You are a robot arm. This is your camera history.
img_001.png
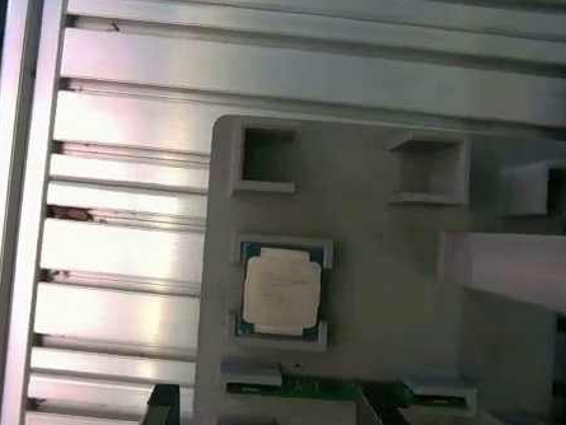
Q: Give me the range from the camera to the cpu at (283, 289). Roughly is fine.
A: about 29 centimetres
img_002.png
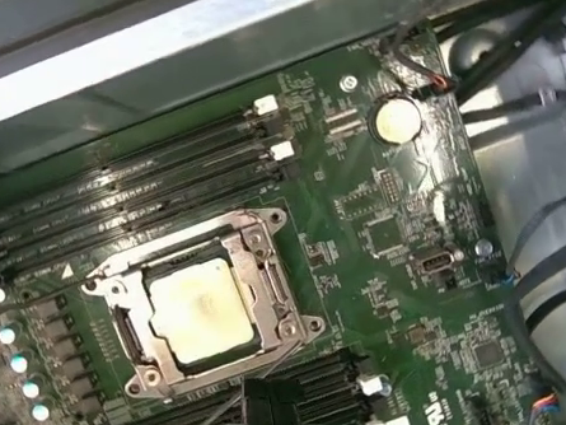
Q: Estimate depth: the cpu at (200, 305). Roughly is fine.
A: about 23 centimetres
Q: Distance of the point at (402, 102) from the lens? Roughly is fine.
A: about 23 centimetres
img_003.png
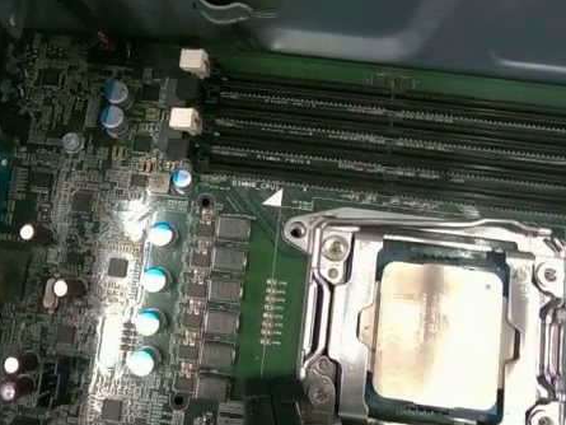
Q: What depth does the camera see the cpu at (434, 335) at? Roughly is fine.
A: about 16 centimetres
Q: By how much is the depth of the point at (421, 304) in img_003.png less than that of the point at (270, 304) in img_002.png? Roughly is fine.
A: 7 centimetres
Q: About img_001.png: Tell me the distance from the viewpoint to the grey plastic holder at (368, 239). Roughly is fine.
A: about 31 centimetres
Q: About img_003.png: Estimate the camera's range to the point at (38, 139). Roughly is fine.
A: about 17 centimetres
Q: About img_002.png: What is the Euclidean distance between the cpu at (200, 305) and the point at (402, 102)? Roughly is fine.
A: about 13 centimetres
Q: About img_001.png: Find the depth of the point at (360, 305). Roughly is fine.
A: about 31 centimetres
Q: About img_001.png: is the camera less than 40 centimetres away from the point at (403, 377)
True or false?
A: true
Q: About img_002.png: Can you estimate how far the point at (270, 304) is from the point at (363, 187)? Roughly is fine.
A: about 7 centimetres
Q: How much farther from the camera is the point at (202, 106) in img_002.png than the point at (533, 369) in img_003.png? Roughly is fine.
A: 6 centimetres
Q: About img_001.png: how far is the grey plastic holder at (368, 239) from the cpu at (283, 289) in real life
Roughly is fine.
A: about 6 centimetres
